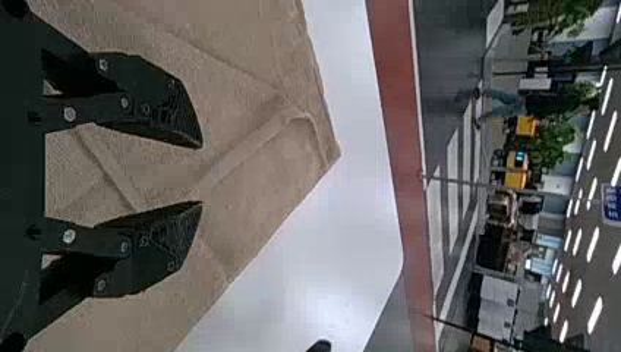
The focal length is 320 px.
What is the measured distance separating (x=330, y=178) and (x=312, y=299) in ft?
0.620

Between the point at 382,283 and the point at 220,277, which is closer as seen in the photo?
the point at 220,277

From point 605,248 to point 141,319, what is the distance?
8.801m

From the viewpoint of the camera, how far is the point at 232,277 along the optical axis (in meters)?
0.335

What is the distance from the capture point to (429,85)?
343.9 cm

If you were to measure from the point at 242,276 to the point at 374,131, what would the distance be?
353 mm

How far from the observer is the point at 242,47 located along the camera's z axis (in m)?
0.308

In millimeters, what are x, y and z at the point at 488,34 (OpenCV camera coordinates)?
(3240, -2553, 5728)

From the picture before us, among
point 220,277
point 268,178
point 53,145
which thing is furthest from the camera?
point 268,178

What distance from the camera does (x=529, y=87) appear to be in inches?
385.25

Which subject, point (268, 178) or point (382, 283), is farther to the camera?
point (382, 283)

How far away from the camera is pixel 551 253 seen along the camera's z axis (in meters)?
8.648

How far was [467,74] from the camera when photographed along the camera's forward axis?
477.0 cm

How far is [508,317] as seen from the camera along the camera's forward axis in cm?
608.0

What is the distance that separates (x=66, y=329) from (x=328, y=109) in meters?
0.364

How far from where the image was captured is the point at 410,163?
3.333 metres

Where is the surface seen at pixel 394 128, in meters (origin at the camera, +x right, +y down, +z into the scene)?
(0.761, -0.419, 2.874)

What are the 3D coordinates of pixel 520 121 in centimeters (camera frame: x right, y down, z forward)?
(542.7, -138.5, 812.8)

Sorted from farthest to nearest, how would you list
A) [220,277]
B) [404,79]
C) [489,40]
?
[489,40], [404,79], [220,277]

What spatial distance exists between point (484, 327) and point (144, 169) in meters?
7.604

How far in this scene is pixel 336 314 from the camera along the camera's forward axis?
0.556m

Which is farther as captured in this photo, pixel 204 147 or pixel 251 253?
pixel 251 253

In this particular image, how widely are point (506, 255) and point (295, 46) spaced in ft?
24.949
